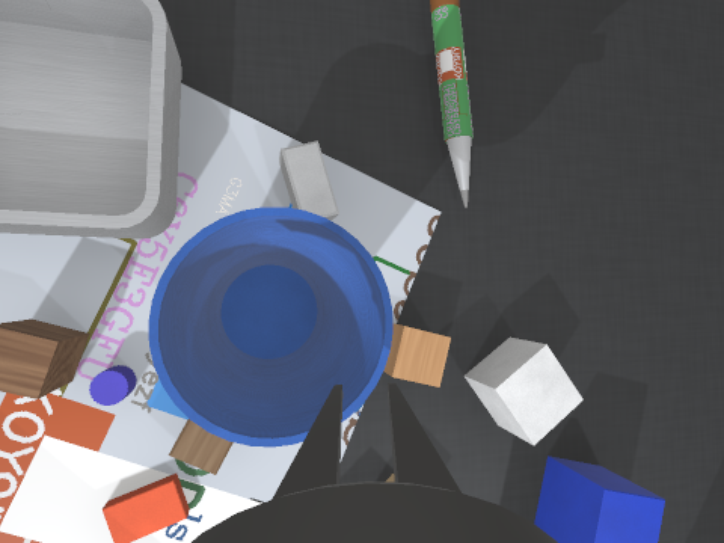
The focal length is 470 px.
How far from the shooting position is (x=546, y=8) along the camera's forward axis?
1.054ft

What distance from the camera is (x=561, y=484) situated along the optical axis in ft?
0.95

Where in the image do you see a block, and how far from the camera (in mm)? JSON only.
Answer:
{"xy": [308, 180], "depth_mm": 252}

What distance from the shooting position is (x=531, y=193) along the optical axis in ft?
1.03

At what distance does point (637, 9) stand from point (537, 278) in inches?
8.49

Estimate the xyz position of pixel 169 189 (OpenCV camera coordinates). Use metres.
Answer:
(-0.098, -0.042, 0.241)

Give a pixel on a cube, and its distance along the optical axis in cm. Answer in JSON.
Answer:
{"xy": [201, 448], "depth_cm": 23.7}

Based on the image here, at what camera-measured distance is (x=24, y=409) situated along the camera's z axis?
243 mm

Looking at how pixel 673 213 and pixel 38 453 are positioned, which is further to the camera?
pixel 673 213

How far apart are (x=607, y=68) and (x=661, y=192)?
98mm

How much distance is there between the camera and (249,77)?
0.28 metres

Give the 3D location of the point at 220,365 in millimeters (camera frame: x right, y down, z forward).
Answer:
(-65, 43, 217)

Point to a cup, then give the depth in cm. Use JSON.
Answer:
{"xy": [269, 325], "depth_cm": 26.7}

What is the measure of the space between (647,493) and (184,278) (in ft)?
0.92

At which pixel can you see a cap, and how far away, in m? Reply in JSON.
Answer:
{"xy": [112, 385], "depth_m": 0.236}

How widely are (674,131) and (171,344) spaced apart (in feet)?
1.22

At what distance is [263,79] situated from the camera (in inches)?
10.91

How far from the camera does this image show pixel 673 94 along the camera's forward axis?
0.34 meters

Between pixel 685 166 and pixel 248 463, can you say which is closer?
pixel 248 463

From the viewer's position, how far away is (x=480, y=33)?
30.9 centimetres
